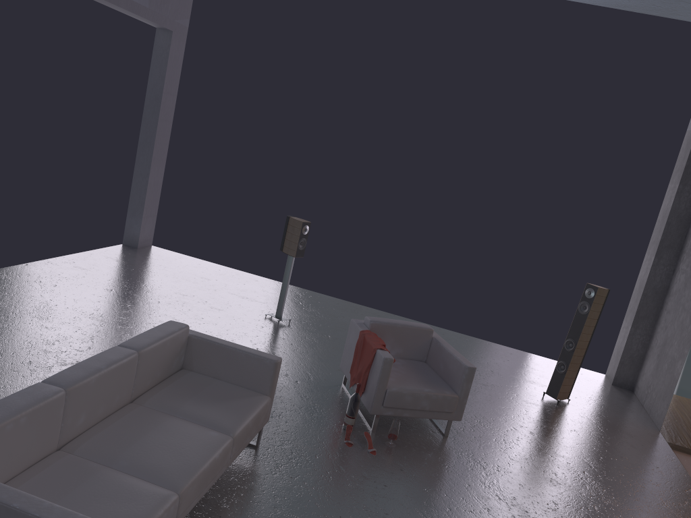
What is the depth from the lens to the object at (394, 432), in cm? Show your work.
Opposite edges: (397, 419), (389, 446)
Actual size parallel to the image plane ≈ 24.3 cm
Size in pixels = √((397 - 389)² + (446 - 419)²) = 28 px
Focal length ≈ 600 px
Depth = focal length × actual size / size in pixels = 600 × 24.3 / 28 = 520.7 cm
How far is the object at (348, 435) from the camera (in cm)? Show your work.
Opposite edges: (349, 424), (349, 447)
Actual size parallel to the image plane ≈ 19.0 cm
Size in pixels = 447 - 424 = 23 px
Depth = focal length × actual size / size in pixels = 600 × 19.0 / 23 = 495.7 cm
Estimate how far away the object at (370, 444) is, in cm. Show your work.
Opposite edges: (365, 431), (373, 455)
Actual size parallel to the image plane ≈ 21.6 cm
Size in pixels = √((373 - 365)² + (455 - 431)²) = 25 px
Depth = focal length × actual size / size in pixels = 600 × 21.6 / 25 = 518.4 cm
